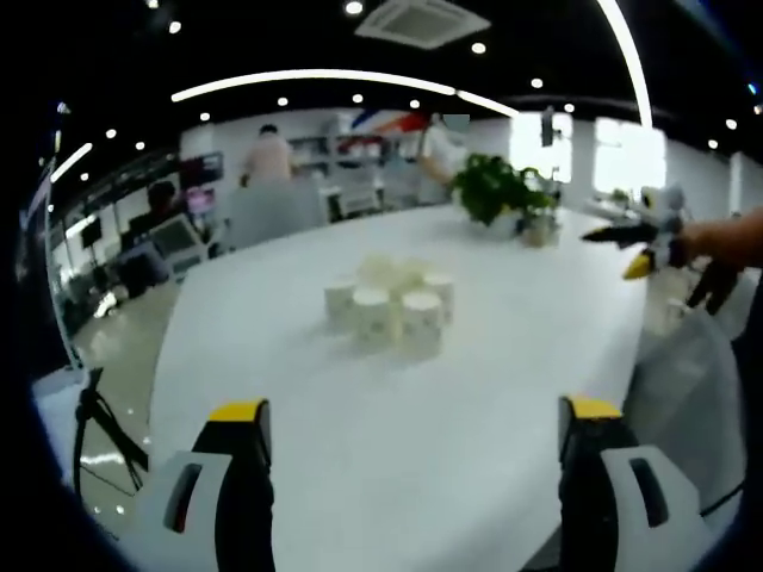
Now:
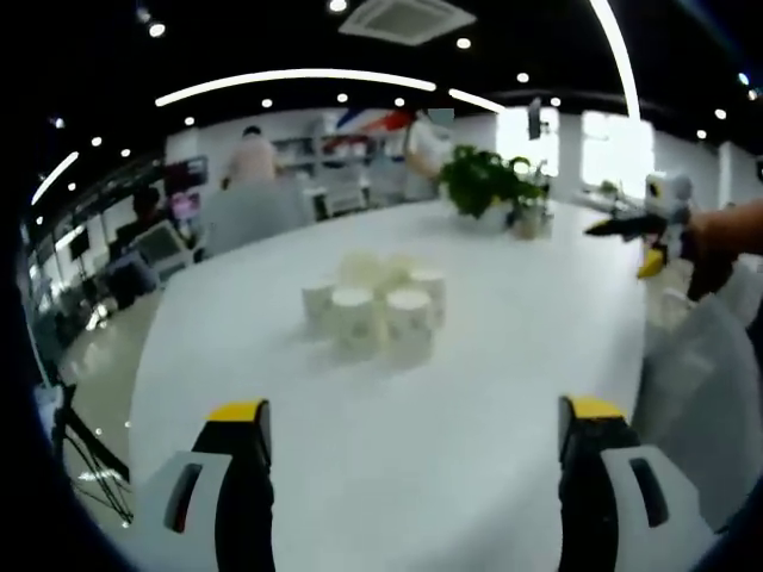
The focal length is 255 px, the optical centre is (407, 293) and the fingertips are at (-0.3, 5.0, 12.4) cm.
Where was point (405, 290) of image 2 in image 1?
[419, 292]
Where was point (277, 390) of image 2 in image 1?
[291, 385]
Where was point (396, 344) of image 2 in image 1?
[409, 340]
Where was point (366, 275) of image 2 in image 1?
[383, 278]
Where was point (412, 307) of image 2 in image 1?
[425, 308]
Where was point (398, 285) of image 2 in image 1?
[413, 288]
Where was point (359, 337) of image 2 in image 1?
[376, 332]
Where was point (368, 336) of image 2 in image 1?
[385, 332]
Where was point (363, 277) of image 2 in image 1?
[380, 279]
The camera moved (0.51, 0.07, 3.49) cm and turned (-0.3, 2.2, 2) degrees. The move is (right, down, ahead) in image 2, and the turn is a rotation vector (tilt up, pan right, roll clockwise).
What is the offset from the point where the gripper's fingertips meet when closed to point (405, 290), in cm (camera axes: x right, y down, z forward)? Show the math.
Match in image 1: (419, 292)
Lens distortion: small
With the camera's turn undone = (419, 292) rotated by (0.3, -2.2, -2) degrees = (409, 290)
Shift in x = 409 - 405 = 4 px, too small to triangulate
Depth by eye ≈ 32.1 cm
Right of the camera = (x - centre x) × depth / focal length = (405 - 407) × 32.1 / 255 = -0.3 cm
Down from the camera = (y - centre y) × depth / focal length = (290 - 293) × 32.1 / 255 = -0.4 cm
From the fingertips = (right, down, depth) - fingertips = (-0.3, -0.4, 32.1) - (-0.3, 5.0, 12.4) = (0.0, -5.4, 19.7) cm
Between the fingers? no
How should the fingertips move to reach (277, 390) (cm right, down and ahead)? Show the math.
Match in image 1: (291, 385)
Lens distortion: too large to triangulate
Depth by eye ≈ 27.7 cm
Right of the camera ≈ -16.7 cm
Down from the camera ≈ 12.4 cm
From the fingertips = (right, down, depth) - fingertips = (-16.7, 12.4, 27.7) - (-0.3, 5.0, 12.4) = (-16.4, 7.4, 15.3) cm
Between the fingers? no
